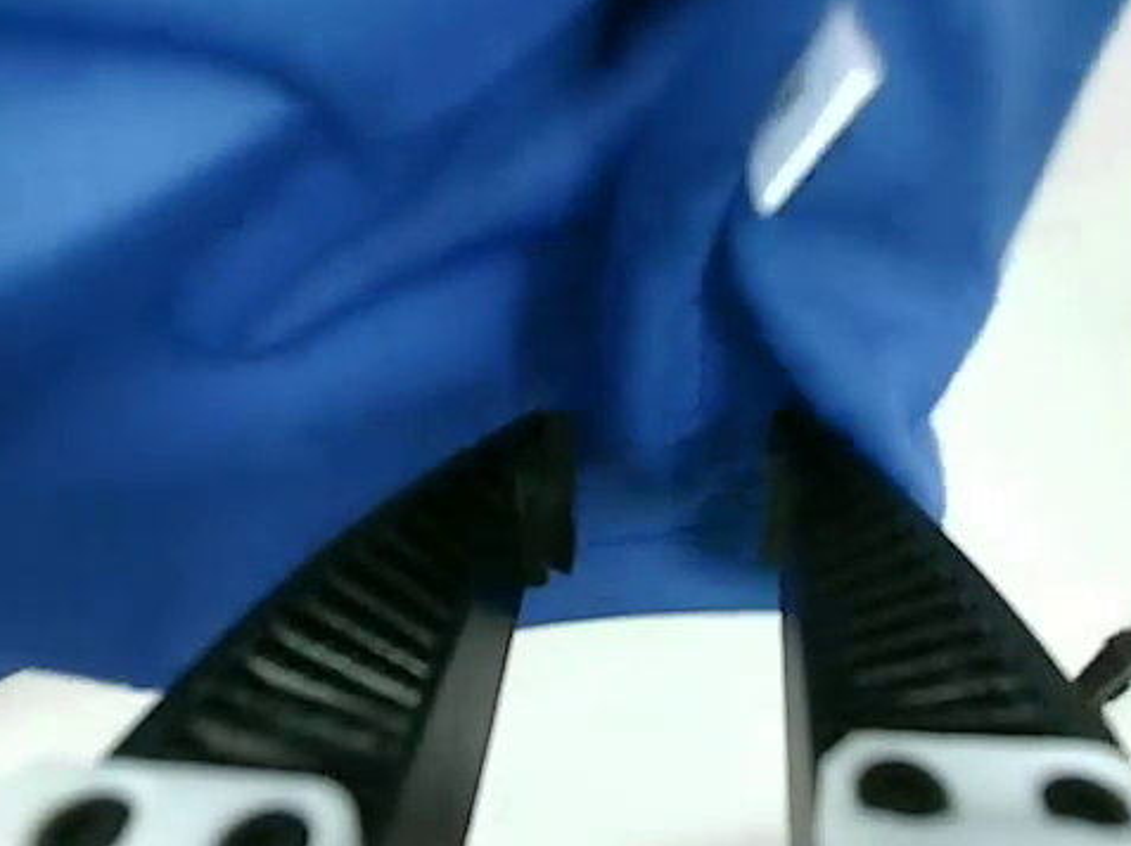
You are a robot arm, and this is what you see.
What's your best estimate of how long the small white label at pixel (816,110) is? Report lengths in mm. Around 24 millimetres
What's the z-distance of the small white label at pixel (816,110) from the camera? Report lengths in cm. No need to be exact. Around 12 centimetres
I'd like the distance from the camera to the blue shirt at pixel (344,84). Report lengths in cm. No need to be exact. Around 12 centimetres
